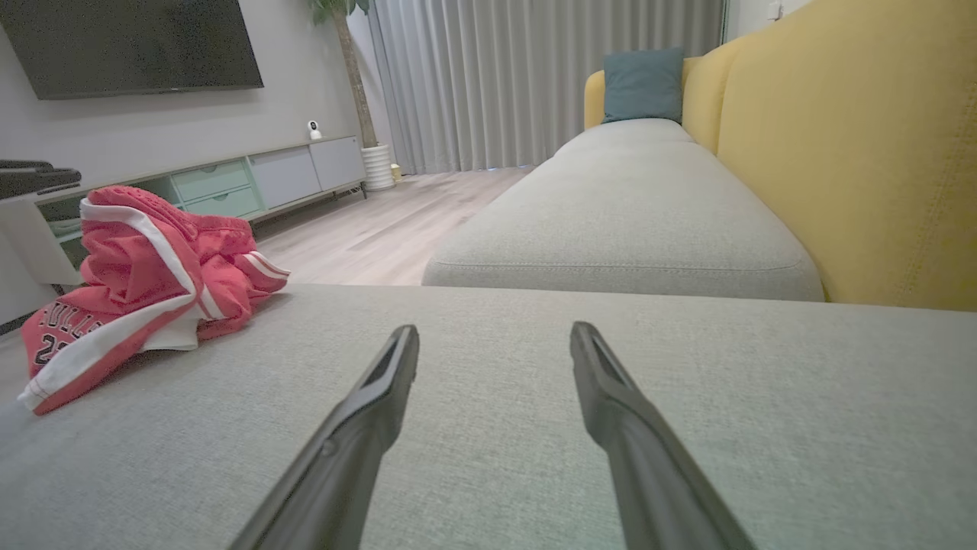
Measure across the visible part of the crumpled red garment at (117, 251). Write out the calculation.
True size ≈ 14.6 cm
Edge pixels: (92, 191), (160, 349)
Apparent size = √((160 - 92)² + (349 - 191)²) = 172 px
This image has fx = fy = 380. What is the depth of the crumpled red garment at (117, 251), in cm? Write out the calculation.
Depth = focal length · true size / apparent size = 380 · 14.6 / 172 = 32.3 cm
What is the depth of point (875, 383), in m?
0.193
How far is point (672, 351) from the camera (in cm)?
24.3
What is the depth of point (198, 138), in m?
2.186
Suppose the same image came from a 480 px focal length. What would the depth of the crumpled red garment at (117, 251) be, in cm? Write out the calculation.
Depth = focal length · true size / apparent size = 480 · 14.6 / 172 = 40.7 cm
